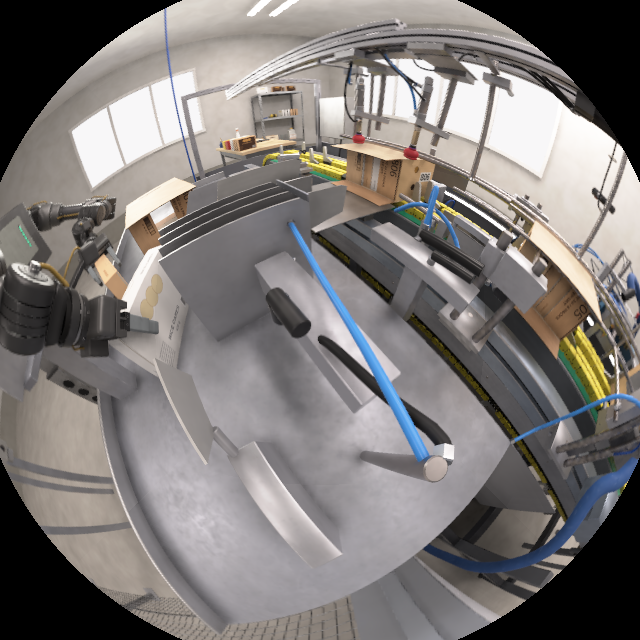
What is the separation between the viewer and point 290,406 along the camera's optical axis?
0.300m

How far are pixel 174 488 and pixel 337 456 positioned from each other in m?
0.283

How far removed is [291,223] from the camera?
274 millimetres

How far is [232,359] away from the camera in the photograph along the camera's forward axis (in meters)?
0.344

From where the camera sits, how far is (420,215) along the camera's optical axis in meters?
0.591

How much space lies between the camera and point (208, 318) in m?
0.311

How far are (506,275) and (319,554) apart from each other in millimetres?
449

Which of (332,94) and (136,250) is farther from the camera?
(332,94)

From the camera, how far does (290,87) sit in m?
2.216

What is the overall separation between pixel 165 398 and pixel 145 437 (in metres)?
0.094

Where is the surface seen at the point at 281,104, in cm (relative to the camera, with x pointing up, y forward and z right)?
(445.9, 264.2, -79.7)

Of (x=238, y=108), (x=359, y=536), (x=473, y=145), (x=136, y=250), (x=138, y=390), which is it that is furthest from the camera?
(x=238, y=108)

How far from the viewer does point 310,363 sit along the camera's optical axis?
340mm

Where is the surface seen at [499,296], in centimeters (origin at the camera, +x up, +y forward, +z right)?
(4.8, 31.7, 36.7)

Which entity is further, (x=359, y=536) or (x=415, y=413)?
(x=359, y=536)

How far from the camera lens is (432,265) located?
287 mm

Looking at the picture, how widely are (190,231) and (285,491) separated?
33.3 cm

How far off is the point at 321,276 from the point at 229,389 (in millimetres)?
244

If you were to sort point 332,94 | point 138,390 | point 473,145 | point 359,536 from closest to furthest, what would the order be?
point 359,536 → point 138,390 → point 473,145 → point 332,94

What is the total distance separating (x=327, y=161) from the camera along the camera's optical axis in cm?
95.9

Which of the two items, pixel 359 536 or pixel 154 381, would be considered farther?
pixel 154 381

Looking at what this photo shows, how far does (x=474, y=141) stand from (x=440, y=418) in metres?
3.601

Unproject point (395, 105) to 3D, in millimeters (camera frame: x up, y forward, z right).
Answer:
(3736, 2101, 1315)
